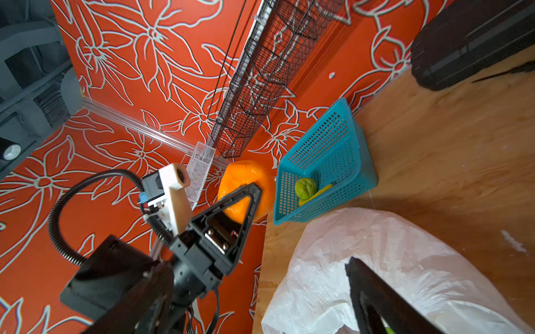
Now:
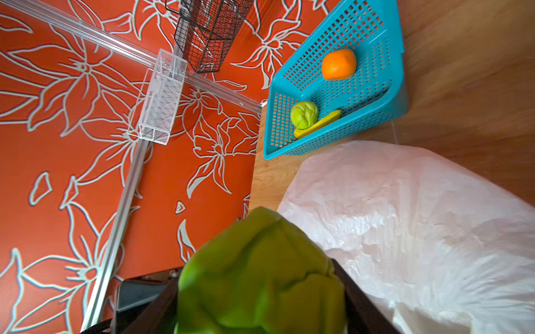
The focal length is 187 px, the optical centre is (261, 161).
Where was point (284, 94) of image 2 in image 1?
[289, 172]
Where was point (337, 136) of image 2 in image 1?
[331, 203]
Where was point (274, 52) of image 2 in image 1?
[280, 142]
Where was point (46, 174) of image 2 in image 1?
[93, 236]
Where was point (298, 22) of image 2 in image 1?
[296, 124]
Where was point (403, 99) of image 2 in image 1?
[369, 175]
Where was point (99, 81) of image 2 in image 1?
[148, 163]
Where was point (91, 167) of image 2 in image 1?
[128, 231]
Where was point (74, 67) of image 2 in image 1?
[134, 154]
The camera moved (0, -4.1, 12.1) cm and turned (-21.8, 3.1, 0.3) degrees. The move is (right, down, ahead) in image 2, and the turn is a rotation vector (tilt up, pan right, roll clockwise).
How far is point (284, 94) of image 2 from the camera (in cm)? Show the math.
Match in image 1: (289, 172)
Lens distortion: small
Without the rotation = (289, 172) rotated by (21.8, -3.1, -0.3) degrees = (280, 99)
Parallax in y = 99 - 94 = 5 px, too small to triangulate
Depth ≈ 59.0 cm
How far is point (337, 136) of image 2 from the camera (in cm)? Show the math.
Match in image 1: (331, 203)
Lens distortion: small
Without the rotation = (331, 203) rotated by (21.8, -3.1, -0.3) degrees = (319, 130)
Parallax in x = 319 - 337 = -18 px
Pixels from centre = 319 - 261 = 58 px
Depth = (focal length · move right - pixels from centre · move ahead) / parallax = (187 · 0 - 58 · 12.1) / (-18) = (0 - 701.8) / (-18) = -701.8 / (-18) = 39.0 cm
